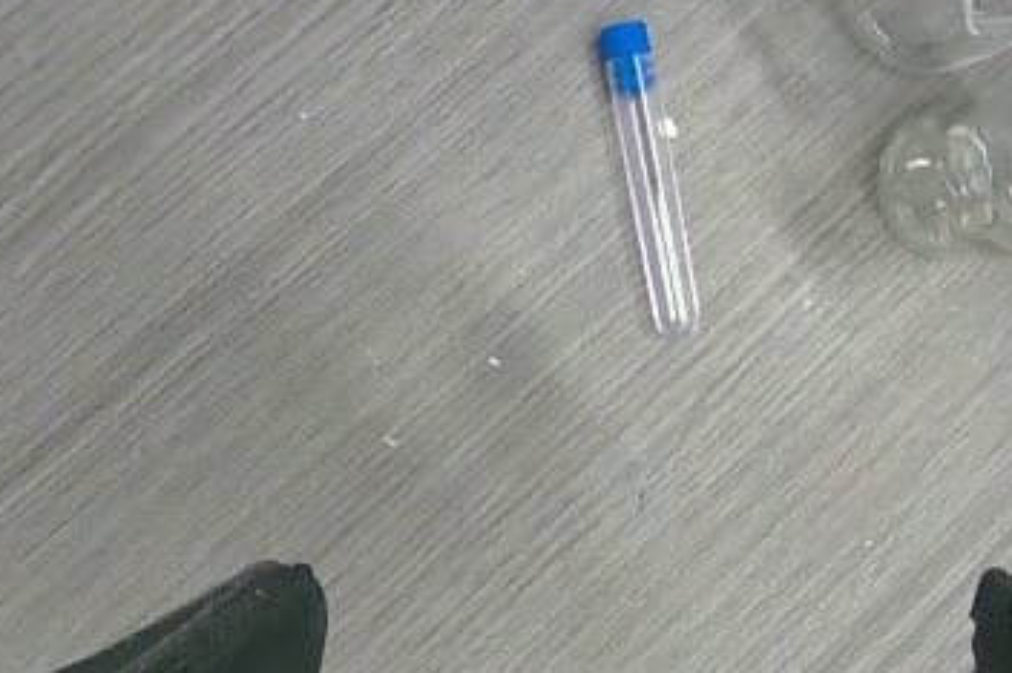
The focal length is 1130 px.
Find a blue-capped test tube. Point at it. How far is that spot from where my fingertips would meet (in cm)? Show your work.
Where the fingertips would meet: at (647, 593), depth ≈ 14.9 cm
Blue-capped test tube: at (648, 133), depth ≈ 30.7 cm
Forward = object depth - fingertip depth = 30.7 - 14.9 = 15.8 cm
Right of the fingertips ≈ -0.3 cm
Down from the fingertips ≈ -10.5 cm
Distance = √(forward² + right² + down²) = √(15.8² + (-0.3)² + (-10.5)²) = 19.0 cm
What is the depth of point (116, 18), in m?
0.27
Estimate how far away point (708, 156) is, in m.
0.32
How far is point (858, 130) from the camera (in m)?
0.33
